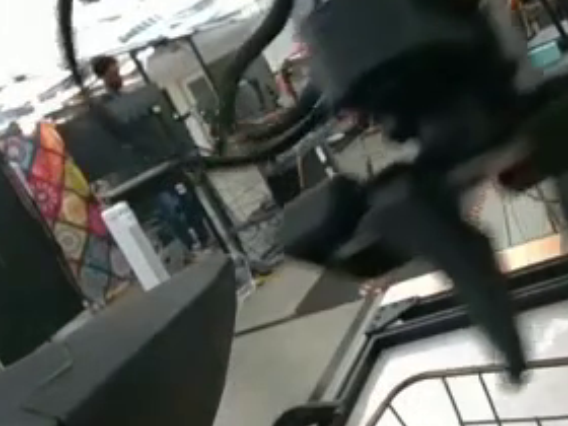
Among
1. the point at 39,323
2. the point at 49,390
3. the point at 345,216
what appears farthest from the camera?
the point at 39,323

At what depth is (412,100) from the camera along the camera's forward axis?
0.24 metres

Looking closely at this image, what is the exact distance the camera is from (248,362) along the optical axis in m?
3.27

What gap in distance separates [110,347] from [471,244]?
0.597 feet

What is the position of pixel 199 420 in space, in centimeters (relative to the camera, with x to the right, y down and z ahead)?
(-1.1, 2.8, 9.5)

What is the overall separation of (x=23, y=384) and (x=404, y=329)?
71.9cm

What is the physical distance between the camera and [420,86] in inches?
9.27

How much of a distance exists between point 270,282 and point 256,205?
846mm

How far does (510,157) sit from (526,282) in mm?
528

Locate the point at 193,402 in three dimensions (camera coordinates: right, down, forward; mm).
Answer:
(-12, 25, 91)

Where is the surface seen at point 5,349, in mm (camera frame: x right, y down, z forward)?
(-1977, 974, 5080)

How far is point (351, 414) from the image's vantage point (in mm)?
677

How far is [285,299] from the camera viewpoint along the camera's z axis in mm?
3830

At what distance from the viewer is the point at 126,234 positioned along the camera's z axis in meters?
4.05

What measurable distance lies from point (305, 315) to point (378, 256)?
320.7cm

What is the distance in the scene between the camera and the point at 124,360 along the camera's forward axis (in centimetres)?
7.4

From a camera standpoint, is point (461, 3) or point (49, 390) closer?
point (49, 390)

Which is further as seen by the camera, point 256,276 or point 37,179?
point 37,179

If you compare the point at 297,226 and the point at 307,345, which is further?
the point at 307,345

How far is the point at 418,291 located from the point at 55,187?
498.6cm

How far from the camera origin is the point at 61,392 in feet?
0.22

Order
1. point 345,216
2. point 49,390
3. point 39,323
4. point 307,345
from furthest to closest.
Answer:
point 39,323 > point 307,345 > point 345,216 > point 49,390

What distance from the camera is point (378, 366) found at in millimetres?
743
